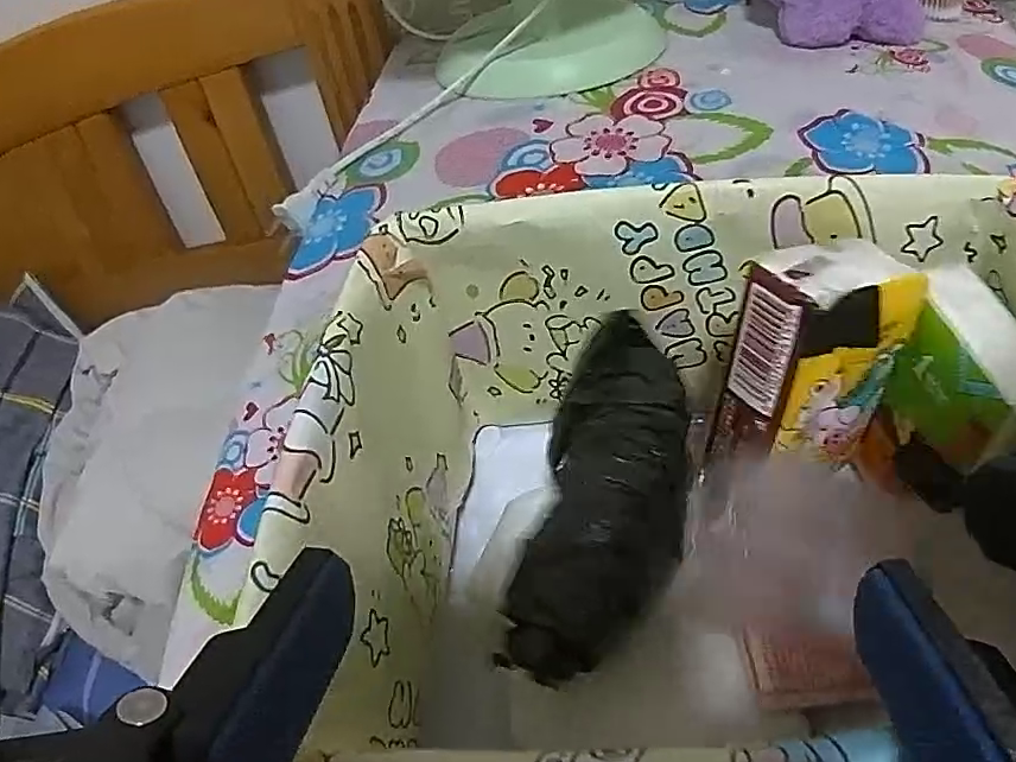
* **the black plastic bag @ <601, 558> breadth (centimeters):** 3.2
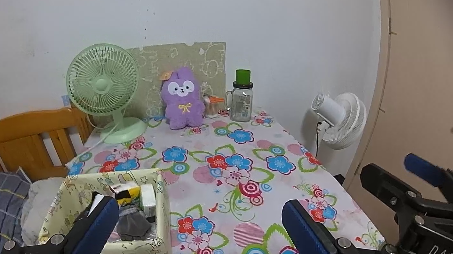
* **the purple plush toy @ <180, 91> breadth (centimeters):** 12.5
